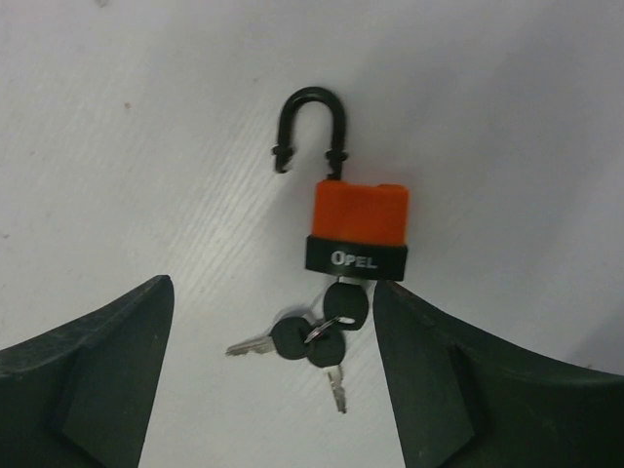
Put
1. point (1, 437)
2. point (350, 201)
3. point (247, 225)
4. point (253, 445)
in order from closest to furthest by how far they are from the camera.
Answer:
point (1, 437), point (350, 201), point (247, 225), point (253, 445)

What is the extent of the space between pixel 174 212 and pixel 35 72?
0.103 metres

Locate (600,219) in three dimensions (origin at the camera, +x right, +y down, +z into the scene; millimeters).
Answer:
(130, -6, 200)

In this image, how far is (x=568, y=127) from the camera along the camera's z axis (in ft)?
0.630

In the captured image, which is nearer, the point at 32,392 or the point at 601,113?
the point at 32,392

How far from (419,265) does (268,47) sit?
12.7 centimetres

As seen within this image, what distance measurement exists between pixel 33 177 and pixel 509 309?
0.852 ft

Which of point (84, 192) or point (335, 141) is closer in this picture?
point (335, 141)

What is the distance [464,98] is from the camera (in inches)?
7.61

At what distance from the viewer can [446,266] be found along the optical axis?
0.694 feet

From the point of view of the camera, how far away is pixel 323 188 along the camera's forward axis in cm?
19.4

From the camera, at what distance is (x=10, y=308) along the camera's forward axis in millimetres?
244

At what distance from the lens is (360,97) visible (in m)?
0.197

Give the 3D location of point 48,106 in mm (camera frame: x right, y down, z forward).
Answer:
(-140, -67, 212)

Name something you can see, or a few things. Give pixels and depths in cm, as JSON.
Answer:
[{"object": "orange padlock", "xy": [356, 219], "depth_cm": 18.8}, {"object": "key", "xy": [314, 336], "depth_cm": 21.7}]

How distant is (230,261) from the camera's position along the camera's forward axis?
222 millimetres

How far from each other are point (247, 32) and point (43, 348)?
0.546ft

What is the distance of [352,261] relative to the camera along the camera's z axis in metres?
0.190
